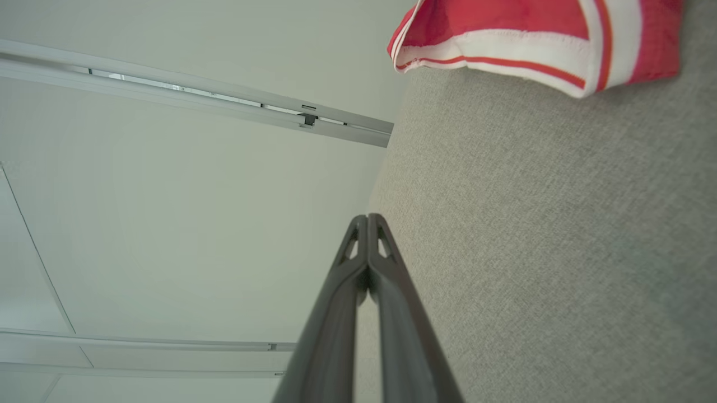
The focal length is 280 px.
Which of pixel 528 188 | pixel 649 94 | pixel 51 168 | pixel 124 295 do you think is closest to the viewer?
pixel 649 94

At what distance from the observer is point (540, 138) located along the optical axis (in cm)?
15.6

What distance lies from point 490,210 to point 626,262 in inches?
3.13

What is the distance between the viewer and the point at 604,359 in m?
0.11

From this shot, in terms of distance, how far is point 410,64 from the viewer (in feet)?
0.71

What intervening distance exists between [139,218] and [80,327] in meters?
0.63

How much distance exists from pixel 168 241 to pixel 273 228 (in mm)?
316

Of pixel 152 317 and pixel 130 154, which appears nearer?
pixel 130 154

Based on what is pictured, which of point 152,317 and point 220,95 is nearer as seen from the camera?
point 220,95

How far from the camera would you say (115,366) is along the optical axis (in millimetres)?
1134

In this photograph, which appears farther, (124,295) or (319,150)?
(124,295)

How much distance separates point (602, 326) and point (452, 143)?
0.16 meters

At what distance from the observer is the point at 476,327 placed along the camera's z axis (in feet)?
0.60

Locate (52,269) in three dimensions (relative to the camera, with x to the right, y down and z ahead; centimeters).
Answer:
(-96.7, 22.1, 82.9)

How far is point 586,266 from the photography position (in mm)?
125

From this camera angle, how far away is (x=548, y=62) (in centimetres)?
12.9

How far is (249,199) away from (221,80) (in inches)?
12.27

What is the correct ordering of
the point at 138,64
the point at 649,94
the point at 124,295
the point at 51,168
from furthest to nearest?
1. the point at 124,295
2. the point at 51,168
3. the point at 138,64
4. the point at 649,94

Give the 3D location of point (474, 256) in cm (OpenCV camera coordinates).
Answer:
(8.3, 3.9, 19.2)

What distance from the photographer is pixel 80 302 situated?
913mm

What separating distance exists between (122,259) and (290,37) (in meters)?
0.83

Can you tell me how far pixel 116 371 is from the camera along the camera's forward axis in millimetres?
1152

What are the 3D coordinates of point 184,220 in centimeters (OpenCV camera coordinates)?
(-49.6, 5.8, 78.5)
